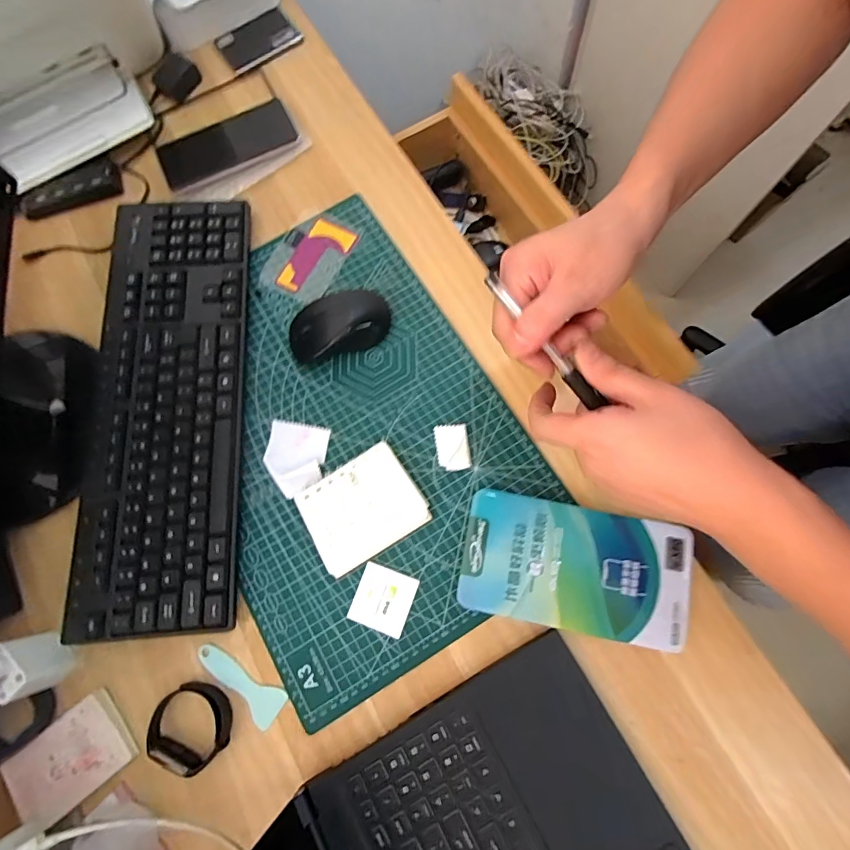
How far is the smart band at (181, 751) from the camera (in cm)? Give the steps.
Edges: (189, 681), (189, 778)
Actual span ≈ 8.1 cm
Apparent span = 778 − 681 = 97 px
Focal length ≈ 440 px
Depth = focal length × actual span ÷ apparent span = 440 × 8.1 ÷ 97 = 36.7 cm
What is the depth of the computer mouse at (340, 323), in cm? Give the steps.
Edges: (288, 340), (390, 309)
Actual span ≈ 10.6 cm
Apparent span = √((390 − 288)² + (340 − 309)²) = 107 px
Depth = focal length × actual span ÷ apparent span = 440 × 10.6 ÷ 107 = 43.6 cm
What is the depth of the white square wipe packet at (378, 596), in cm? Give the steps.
Edges: (395, 570), (372, 629)
Actual span ≈ 5.6 cm
Apparent span = √((395 − 372)² + (629 − 570)²) = 63 px
Depth = focal length × actual span ÷ apparent span = 440 × 5.6 ÷ 63 = 39.1 cm
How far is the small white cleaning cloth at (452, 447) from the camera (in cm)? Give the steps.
Edges: (449, 424), (455, 472)
Actual span ≈ 4.5 cm
Apparent span = √((455 − 449)² + (472 − 424)²) = 48 px
Depth = focal length × actual span ÷ apparent span = 440 × 4.5 ÷ 48 = 41.2 cm
